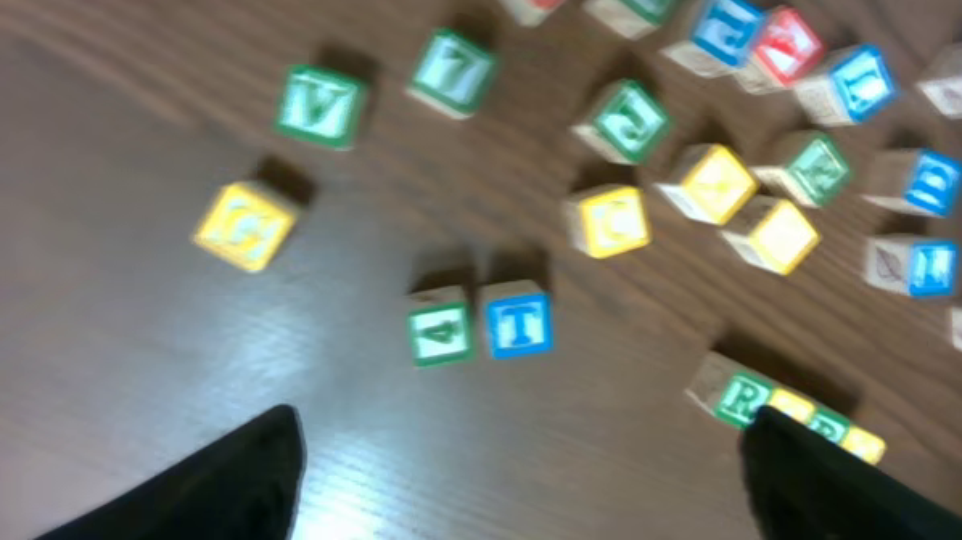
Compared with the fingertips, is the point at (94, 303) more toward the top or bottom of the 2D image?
The point at (94, 303) is closer to the top edge than the fingertips.
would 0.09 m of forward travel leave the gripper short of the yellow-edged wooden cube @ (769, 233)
Yes.
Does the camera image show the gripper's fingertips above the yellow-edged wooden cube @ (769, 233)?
No.
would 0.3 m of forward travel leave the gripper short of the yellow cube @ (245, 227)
No.
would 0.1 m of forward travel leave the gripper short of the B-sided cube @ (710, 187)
Yes.
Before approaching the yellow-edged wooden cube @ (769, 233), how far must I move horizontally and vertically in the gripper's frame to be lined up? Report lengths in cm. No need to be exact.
Move 13 cm to the right and 4 cm down.
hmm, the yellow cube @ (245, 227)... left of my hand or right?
That's left.
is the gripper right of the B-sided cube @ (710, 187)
No.
